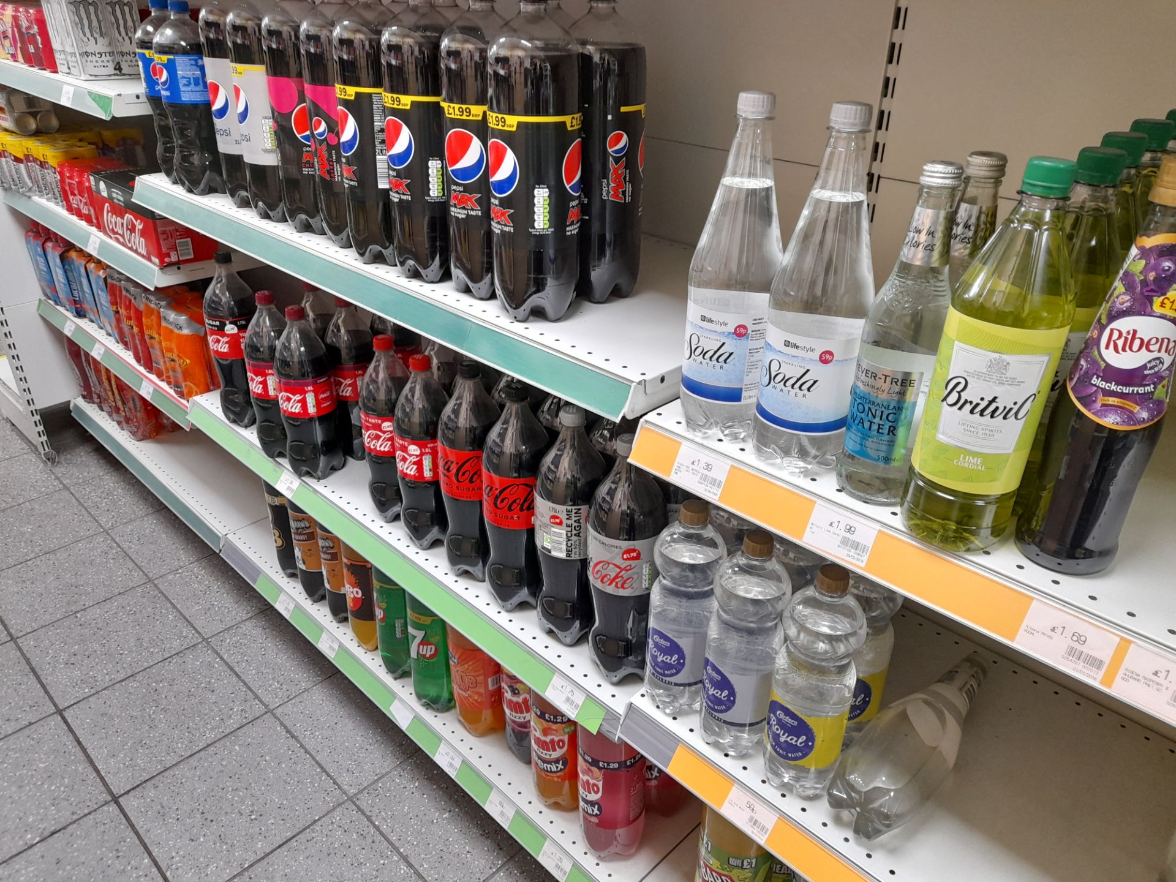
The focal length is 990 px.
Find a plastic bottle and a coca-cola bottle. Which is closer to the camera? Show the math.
Plastic bottle: pixel (819, 306), depth: about 79.5 cm
Coca-cola bottle: pixel (623, 562), depth: about 106.4 cm
Comparison: 79.5 < 106.4
Closer: plastic bottle
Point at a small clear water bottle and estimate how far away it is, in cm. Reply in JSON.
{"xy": [734, 282], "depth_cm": 87.1}
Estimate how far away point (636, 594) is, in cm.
108.6
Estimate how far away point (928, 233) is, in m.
0.732
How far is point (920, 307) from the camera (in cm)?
76.2
